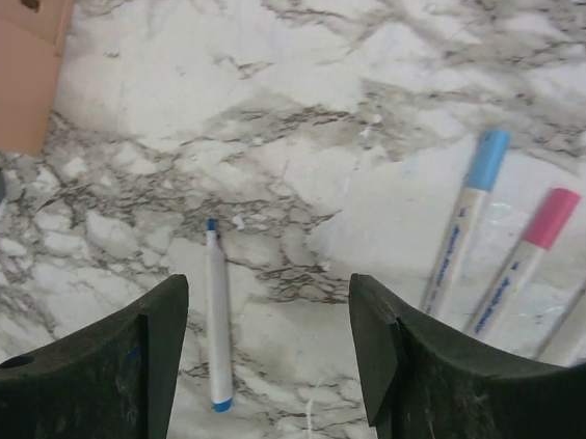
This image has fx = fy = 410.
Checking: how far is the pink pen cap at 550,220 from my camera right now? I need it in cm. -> Around 19.8 cm.
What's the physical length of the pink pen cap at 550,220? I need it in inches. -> About 1.2 in.
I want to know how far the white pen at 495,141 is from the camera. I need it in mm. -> Close to 200 mm.
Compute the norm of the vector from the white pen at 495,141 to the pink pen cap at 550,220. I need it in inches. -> Close to 1.8 in.
